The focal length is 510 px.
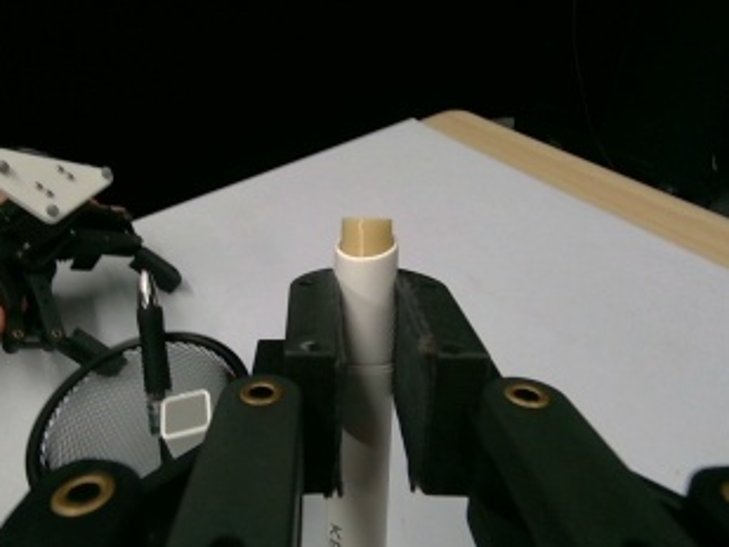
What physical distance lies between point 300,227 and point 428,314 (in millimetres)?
387

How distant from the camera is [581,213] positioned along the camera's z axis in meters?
0.459

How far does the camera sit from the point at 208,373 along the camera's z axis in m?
0.229

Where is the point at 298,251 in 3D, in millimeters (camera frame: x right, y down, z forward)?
(-57, -19, 436)

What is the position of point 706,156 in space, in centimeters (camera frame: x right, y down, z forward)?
(90.9, -31.3, 146.2)

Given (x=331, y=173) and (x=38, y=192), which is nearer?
(x=38, y=192)

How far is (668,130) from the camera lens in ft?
4.898

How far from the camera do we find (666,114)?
147.4cm

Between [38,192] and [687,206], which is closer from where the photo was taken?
[38,192]

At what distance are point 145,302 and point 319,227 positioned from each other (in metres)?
0.257

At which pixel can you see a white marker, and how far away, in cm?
(364, 345), 9.7 cm

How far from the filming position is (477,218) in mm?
461

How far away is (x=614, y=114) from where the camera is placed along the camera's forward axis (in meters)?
1.568

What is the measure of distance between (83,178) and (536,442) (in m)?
0.328

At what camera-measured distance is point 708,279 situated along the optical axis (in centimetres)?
38.8

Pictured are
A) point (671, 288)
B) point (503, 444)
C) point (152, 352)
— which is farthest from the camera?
point (671, 288)

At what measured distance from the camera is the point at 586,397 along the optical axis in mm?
314

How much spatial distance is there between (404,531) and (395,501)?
0.016 m
